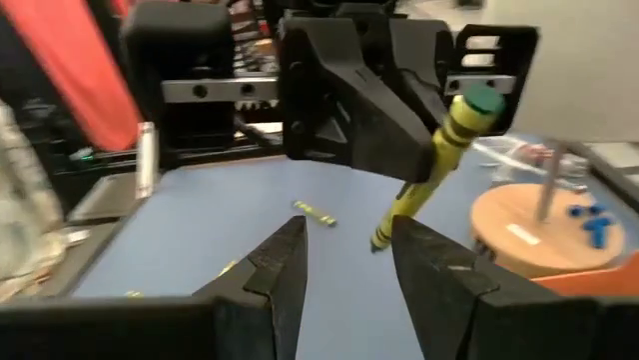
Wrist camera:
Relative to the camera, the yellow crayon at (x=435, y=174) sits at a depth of 0.088 meters.
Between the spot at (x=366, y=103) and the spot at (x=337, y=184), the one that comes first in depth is the spot at (x=366, y=103).
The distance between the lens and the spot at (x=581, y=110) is 0.225 meters.
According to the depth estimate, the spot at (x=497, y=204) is 0.390 meters from the camera.
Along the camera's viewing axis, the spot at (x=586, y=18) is 0.205 meters out.
